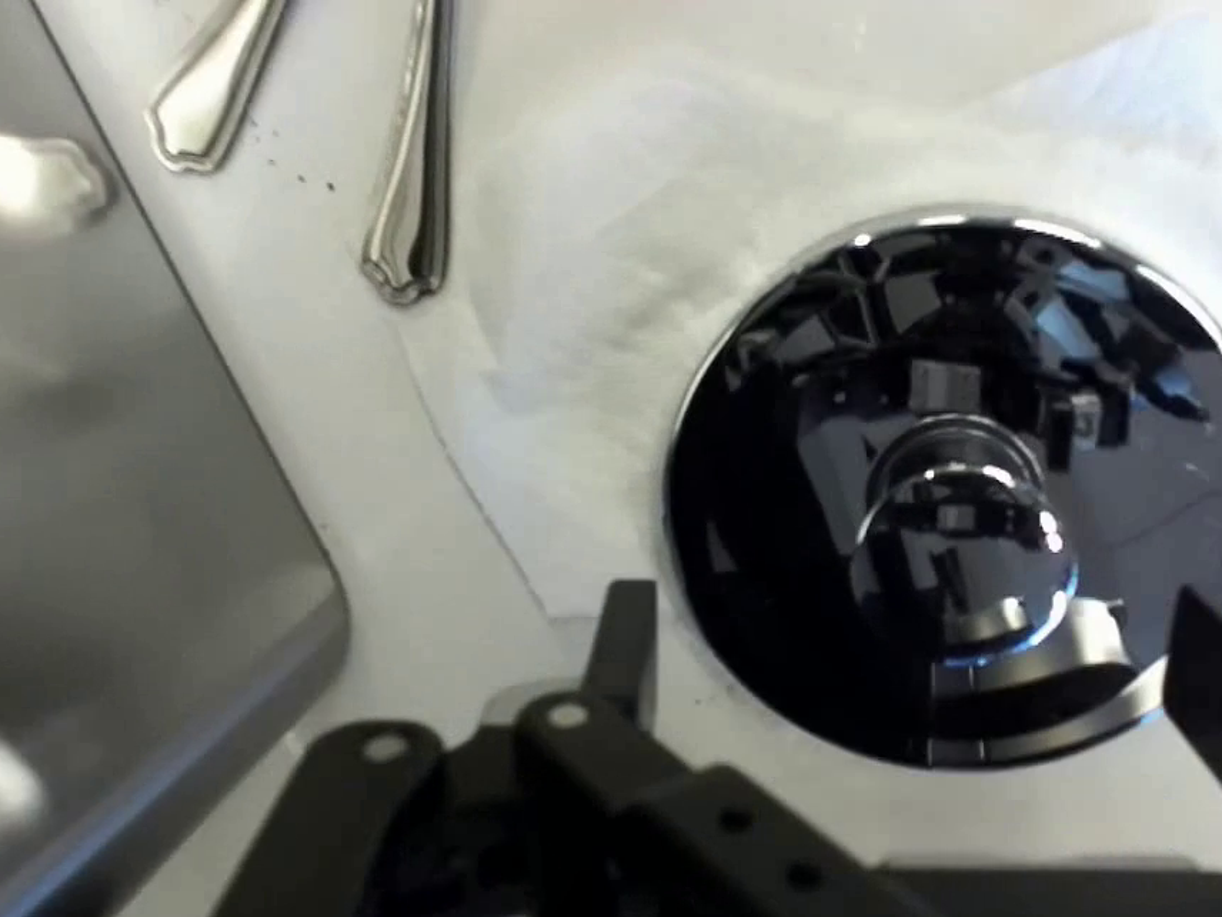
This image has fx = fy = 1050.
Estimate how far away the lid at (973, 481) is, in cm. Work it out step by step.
Real span ~ 12.9 cm
Endpoints: (778, 713), (1151, 271)
Apparent span = sqrt((1151 - 778)**2 + (713 - 271)**2) = 578 px
Distance from the camera = focal length * real span / apparent span = 1050 * 12.9 / 578 = 23.4 cm
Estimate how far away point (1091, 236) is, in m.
0.209
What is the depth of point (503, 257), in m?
0.237
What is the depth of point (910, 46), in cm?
20.4
